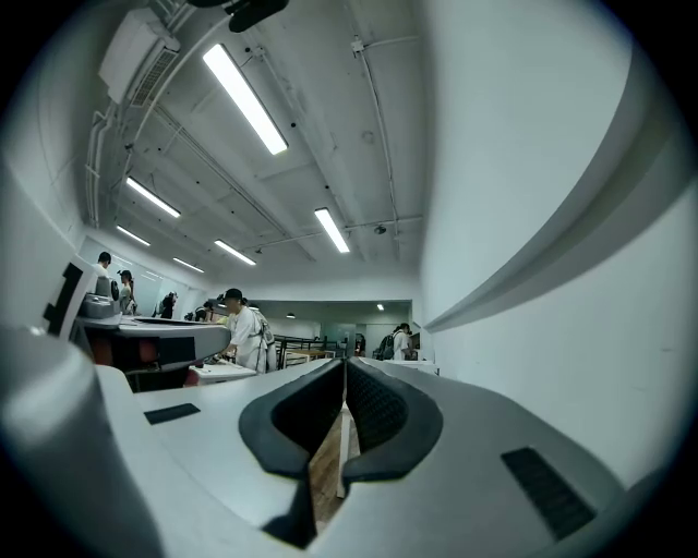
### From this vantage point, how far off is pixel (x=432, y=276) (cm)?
I'd estimate 216 cm.

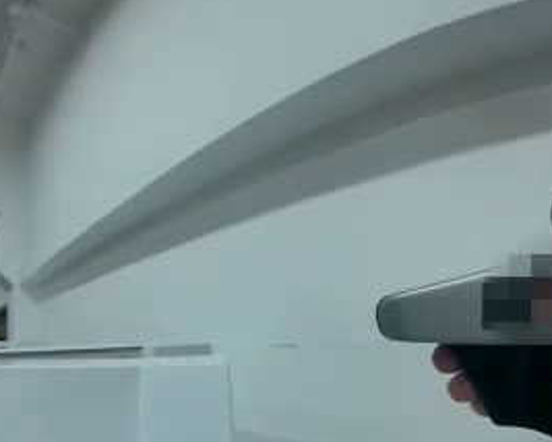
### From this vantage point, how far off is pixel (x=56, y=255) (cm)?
I'd estimate 137 cm.

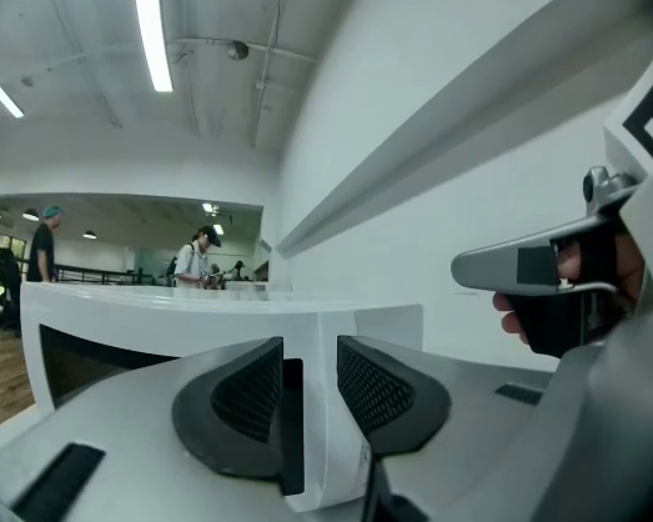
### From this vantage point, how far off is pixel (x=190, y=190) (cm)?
I'd estimate 211 cm.

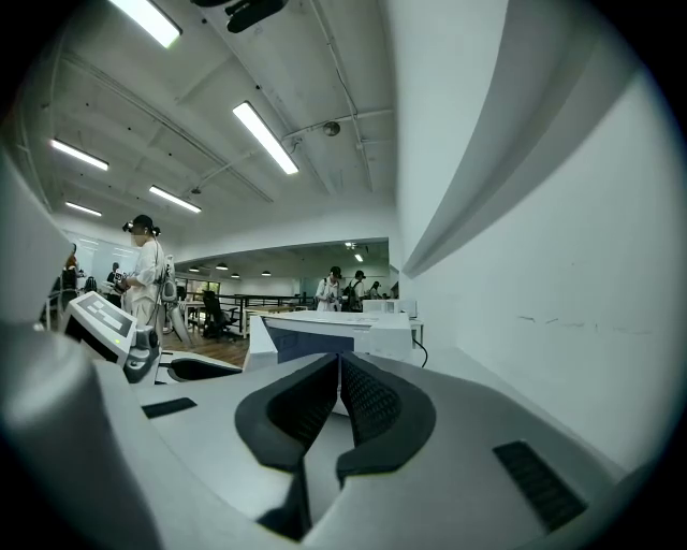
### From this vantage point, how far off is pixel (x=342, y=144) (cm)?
I'd estimate 199 cm.

